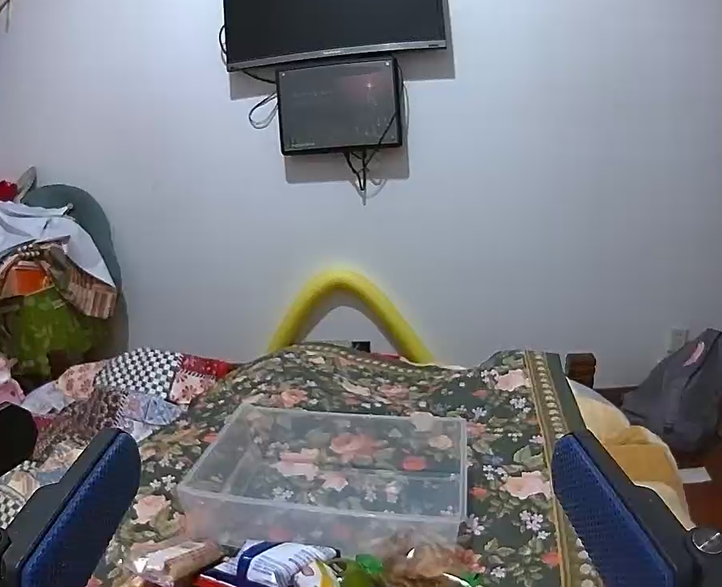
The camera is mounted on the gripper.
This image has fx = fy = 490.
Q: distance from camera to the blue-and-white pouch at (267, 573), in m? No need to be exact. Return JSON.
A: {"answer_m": 0.32}
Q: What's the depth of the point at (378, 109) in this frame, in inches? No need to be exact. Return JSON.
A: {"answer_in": 57}
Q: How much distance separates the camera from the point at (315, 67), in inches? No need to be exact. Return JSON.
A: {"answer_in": 56}
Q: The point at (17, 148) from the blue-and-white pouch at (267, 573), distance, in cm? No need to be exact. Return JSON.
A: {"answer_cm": 219}
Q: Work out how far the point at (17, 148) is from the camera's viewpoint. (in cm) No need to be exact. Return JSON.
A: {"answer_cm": 173}
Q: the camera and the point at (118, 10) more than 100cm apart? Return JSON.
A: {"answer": true}
